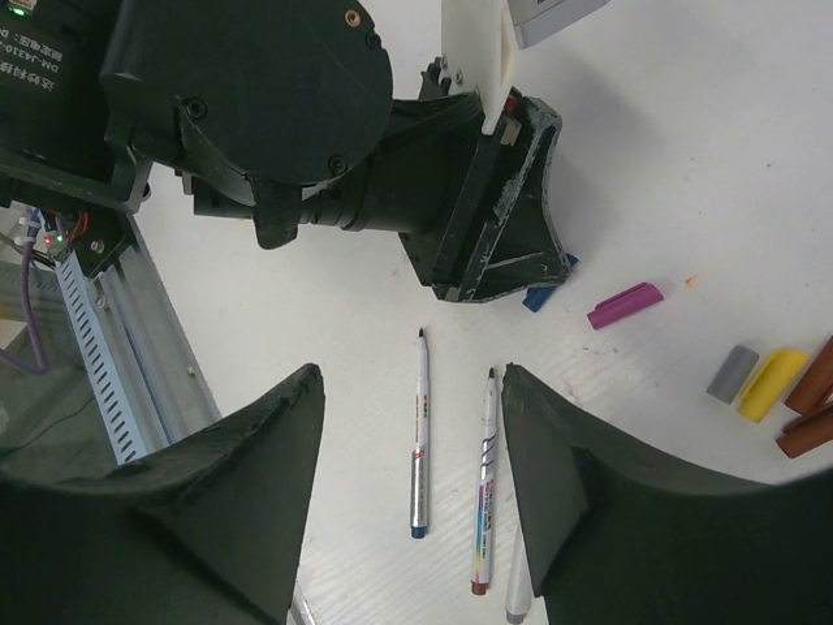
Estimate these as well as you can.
- the yellow cap at pixel column 782, row 367 longest dimension: 41 millimeters.
- depth to the yellow cap at pixel column 782, row 367: 254 millimeters.
